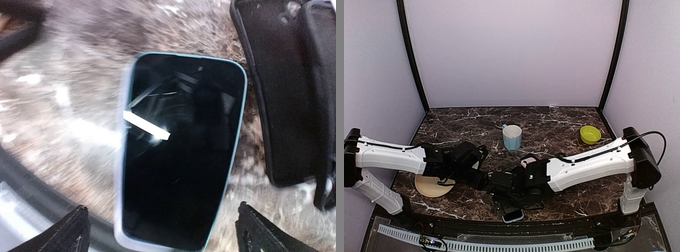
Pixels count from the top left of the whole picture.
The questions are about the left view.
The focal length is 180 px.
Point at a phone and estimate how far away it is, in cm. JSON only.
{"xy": [181, 152], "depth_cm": 11.0}
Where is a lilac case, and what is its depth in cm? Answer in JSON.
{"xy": [122, 159], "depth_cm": 11.7}
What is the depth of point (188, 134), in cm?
10.8
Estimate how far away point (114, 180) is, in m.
0.136
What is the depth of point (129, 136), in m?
0.114
